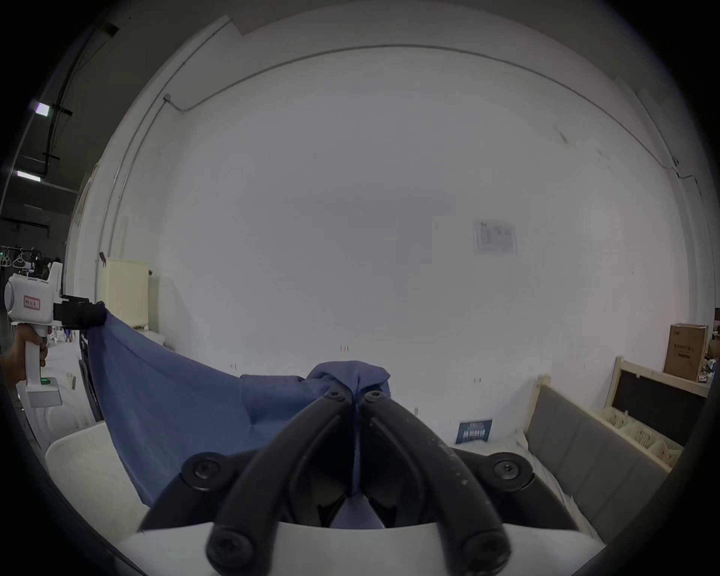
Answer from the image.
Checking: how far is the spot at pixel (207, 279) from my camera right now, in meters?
About 1.055 meters
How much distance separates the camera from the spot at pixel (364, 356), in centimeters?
About 89.0 centimeters
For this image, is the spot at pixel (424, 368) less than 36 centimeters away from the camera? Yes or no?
No
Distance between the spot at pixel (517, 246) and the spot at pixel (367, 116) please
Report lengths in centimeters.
About 102.3 centimeters
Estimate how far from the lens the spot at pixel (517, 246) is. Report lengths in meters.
About 0.795 meters
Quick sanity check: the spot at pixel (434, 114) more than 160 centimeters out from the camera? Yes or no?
No
